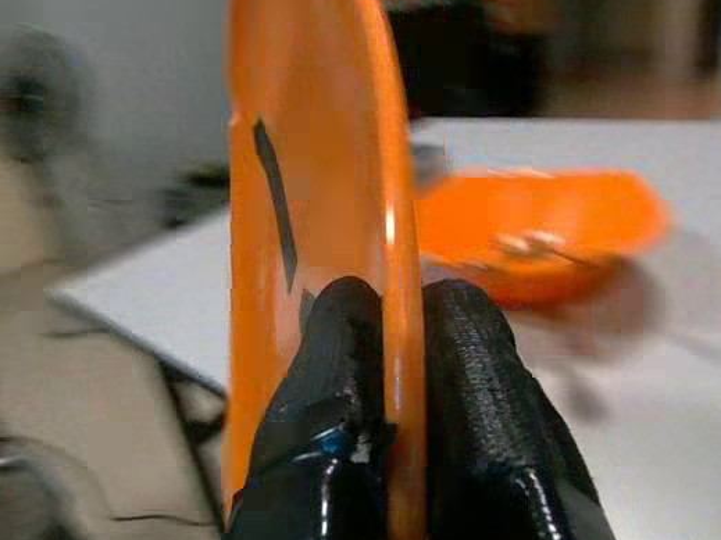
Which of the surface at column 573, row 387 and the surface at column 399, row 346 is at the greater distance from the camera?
surface at column 573, row 387
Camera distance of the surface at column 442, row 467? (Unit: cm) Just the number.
6.1
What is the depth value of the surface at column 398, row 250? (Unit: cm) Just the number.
7.2
